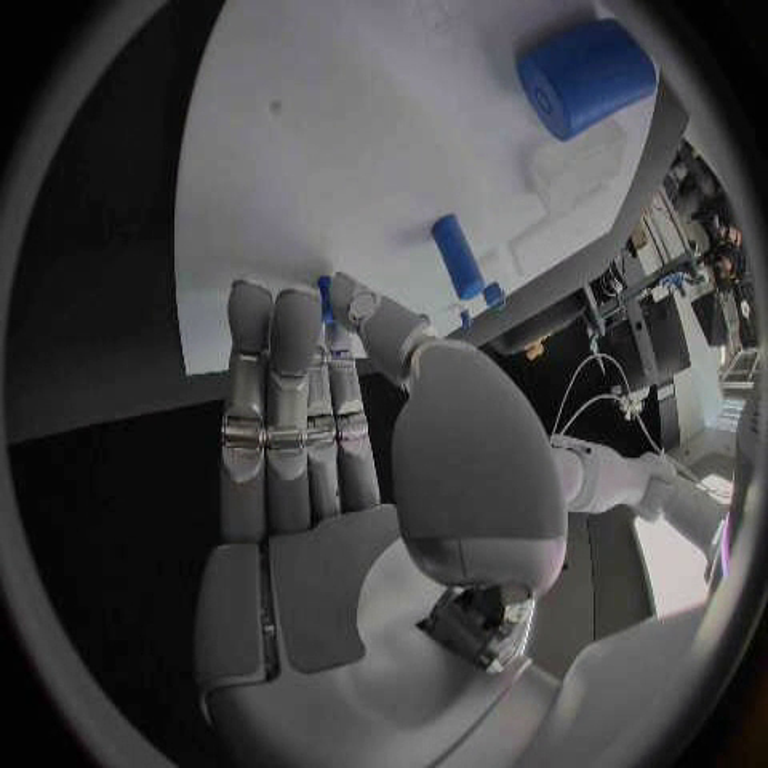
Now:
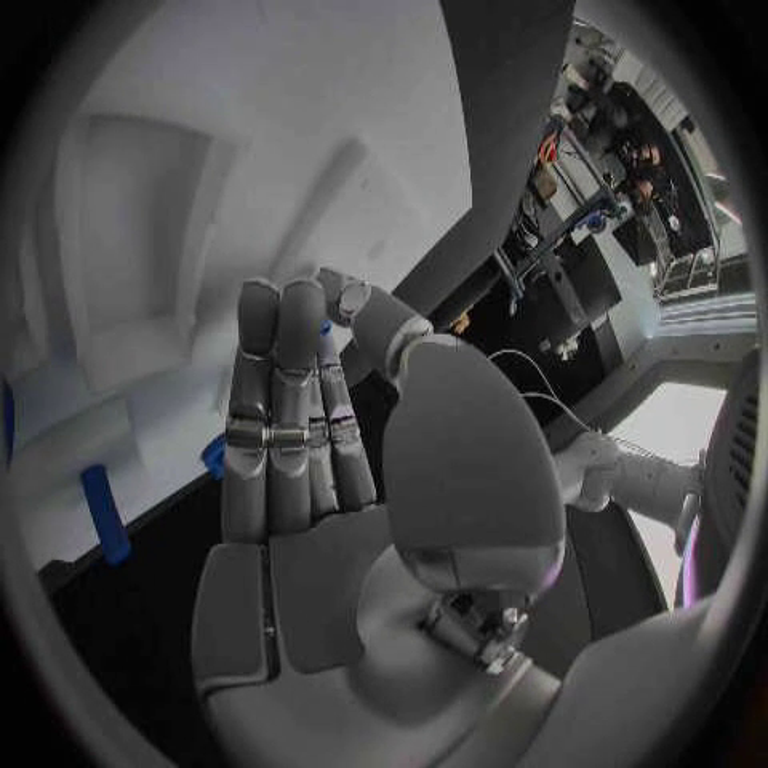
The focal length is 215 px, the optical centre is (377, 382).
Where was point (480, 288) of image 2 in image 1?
[560, 320]
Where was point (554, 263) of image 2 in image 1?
[637, 312]
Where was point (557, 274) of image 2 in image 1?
[638, 323]
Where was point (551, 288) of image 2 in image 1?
[631, 335]
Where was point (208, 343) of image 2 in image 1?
[518, 223]
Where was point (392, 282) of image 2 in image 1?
[555, 262]
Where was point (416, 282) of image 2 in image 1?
[555, 274]
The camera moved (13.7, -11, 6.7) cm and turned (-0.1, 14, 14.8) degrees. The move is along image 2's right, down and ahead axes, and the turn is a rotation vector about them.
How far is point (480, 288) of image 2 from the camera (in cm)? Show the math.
In image 1: (560, 320)
Lens distortion: too large to triangulate
Estimated depth ~ 122.6 cm
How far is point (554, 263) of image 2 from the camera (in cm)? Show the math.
In image 1: (637, 312)
Lens distortion: too large to triangulate
Estimated depth ~ 72.5 cm
